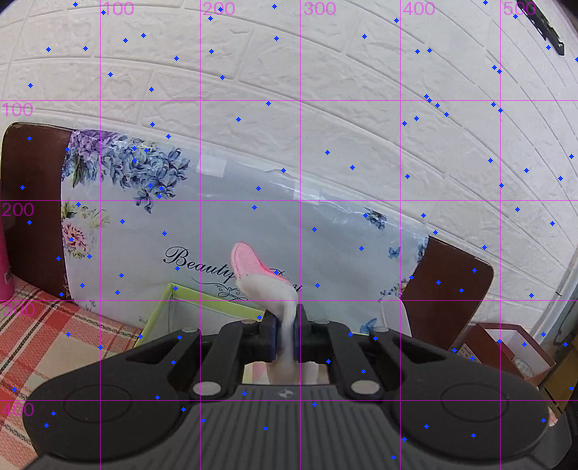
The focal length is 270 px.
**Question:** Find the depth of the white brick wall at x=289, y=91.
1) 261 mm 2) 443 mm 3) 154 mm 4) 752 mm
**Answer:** 1

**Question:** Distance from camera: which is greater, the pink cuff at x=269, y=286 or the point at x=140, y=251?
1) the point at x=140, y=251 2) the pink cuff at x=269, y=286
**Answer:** 1

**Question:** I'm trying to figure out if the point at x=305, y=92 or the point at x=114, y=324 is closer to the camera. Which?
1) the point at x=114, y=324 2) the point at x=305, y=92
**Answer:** 2

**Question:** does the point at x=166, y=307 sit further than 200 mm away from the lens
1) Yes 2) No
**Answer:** 1

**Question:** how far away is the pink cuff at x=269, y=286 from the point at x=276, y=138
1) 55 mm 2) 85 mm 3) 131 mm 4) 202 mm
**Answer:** 4

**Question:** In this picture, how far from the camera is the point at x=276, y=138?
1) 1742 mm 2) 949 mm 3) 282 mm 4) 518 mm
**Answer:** 3

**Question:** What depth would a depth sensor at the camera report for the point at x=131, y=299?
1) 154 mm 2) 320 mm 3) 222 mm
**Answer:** 2

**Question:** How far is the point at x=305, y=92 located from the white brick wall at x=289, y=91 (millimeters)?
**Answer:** 18 mm

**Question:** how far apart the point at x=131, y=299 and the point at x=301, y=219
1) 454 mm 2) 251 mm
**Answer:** 2

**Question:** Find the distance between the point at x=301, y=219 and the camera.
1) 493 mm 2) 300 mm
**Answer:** 2

